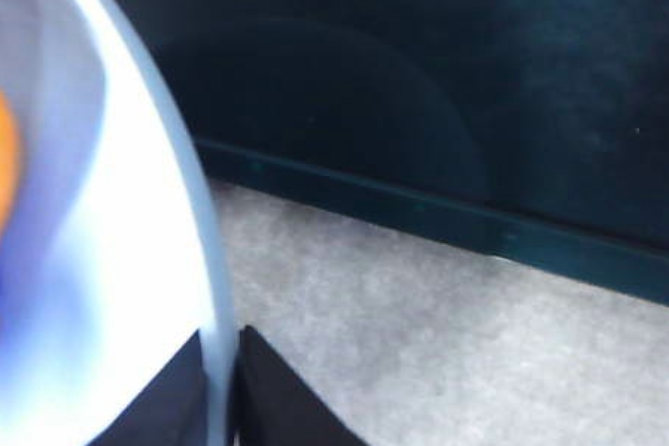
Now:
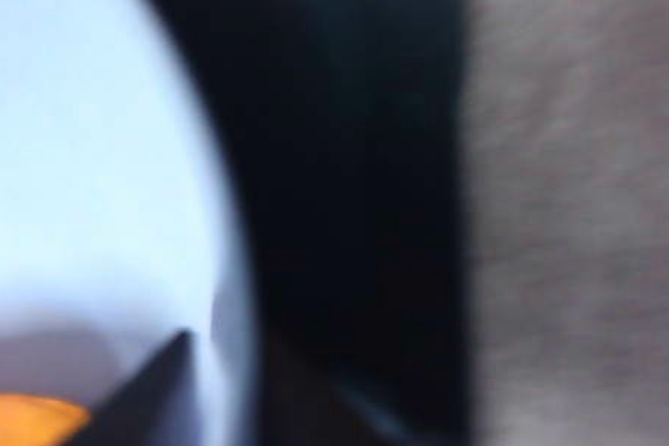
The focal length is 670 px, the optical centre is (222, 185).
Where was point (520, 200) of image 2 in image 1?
out of view
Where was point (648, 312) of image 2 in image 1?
out of view
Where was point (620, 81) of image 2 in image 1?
out of view
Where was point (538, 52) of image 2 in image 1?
out of view
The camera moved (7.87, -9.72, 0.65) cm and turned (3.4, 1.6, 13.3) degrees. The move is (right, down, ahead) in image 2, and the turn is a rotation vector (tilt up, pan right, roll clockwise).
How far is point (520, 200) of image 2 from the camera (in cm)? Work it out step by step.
Match in image 1: out of view, so can't triangulate
Depth ≈ 11.0 cm
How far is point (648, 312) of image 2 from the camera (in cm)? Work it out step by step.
Match in image 1: out of view, so can't triangulate
Depth ≈ 10.2 cm
